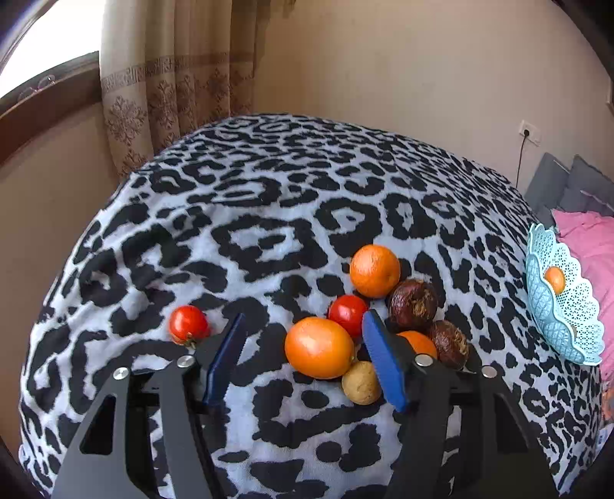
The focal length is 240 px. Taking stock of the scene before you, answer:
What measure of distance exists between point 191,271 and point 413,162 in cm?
37.3

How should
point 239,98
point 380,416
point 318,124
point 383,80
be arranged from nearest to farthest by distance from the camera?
1. point 380,416
2. point 318,124
3. point 383,80
4. point 239,98

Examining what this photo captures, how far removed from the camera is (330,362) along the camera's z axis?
11.8cm

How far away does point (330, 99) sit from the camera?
0.990 meters

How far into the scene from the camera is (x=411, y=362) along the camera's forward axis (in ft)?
0.232

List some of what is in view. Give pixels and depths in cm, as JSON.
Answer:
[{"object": "lone tomato", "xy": [187, 324], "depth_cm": 12.9}, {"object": "small tan fruit", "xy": [360, 382], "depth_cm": 11.7}, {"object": "large orange", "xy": [319, 347], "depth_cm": 12.0}, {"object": "red tomato", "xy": [347, 313], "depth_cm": 14.5}, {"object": "leopard-print bed", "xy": [268, 215], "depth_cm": 22.2}]

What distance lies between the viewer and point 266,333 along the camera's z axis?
0.151 metres

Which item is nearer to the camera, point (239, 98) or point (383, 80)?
point (383, 80)

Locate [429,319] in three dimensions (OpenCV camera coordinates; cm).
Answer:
(9.2, 4.9, 15.2)

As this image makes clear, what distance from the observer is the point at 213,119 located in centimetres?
81.1

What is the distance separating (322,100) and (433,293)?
116.1 centimetres

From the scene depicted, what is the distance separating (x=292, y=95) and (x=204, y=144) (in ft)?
3.155

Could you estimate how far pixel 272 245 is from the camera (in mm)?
201

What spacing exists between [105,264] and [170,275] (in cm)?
7.0

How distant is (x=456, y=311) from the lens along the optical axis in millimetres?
176

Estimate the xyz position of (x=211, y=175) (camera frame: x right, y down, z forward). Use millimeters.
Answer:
(-108, -90, 251)

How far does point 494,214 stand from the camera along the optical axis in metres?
0.289
